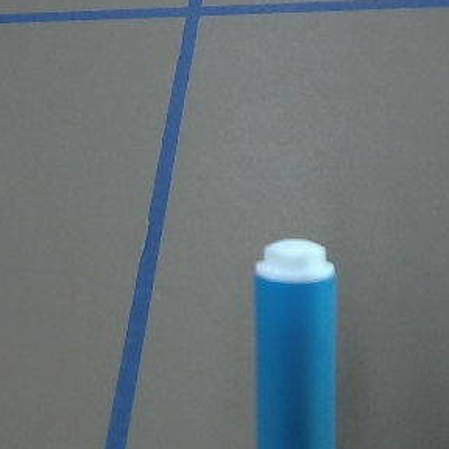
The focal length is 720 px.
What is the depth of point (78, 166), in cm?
44.8
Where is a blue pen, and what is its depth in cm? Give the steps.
Position in the image: (295, 276)
Edges: (258, 401), (334, 401)
Size in pixels = 334 - 258 = 76 px
Physical size ≈ 1.8 cm
Distance from the camera = focal length × physical size / size in pixels = 720 × 1.8 / 76 = 17.1 cm
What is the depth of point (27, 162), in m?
0.45
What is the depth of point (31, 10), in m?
0.55
